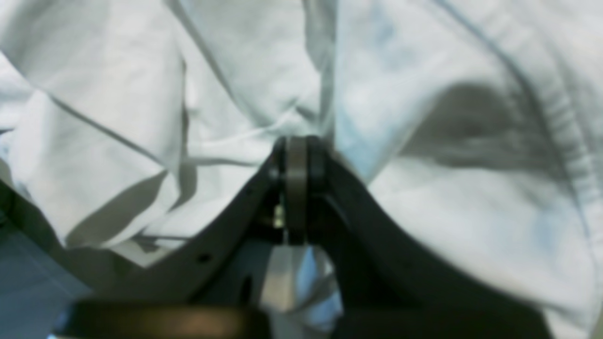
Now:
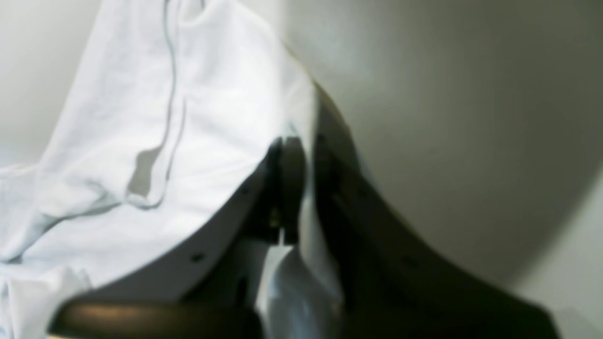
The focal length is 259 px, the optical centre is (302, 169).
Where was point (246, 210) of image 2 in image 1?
on the gripper
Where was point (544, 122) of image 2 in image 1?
out of view
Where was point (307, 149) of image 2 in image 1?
moved
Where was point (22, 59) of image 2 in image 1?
out of view
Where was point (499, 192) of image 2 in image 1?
out of view
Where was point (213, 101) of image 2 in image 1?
out of view
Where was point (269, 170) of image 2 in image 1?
on the gripper
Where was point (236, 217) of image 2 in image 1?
on the gripper
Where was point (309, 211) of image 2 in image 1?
moved
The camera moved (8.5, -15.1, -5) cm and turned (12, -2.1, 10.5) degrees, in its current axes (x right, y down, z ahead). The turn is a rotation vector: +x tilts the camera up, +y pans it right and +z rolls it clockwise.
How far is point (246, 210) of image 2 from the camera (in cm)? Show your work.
Same point in image 1: it moves with the camera, so can't triangulate
Depth by eye ≈ 7.5 cm
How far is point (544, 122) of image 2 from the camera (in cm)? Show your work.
Same point in image 1: out of view, so can't triangulate
Depth by eye ≈ 8.8 cm
